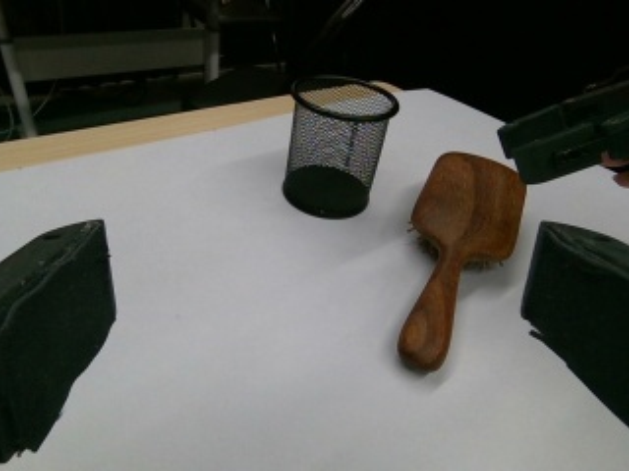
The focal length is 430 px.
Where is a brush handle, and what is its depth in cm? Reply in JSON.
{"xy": [427, 324], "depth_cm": 26.5}
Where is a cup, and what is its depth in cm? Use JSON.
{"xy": [327, 132], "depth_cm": 33.0}
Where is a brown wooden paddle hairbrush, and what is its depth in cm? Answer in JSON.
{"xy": [472, 199], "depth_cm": 34.9}
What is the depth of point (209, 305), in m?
0.288
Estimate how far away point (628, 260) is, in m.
0.073
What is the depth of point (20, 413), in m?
0.065
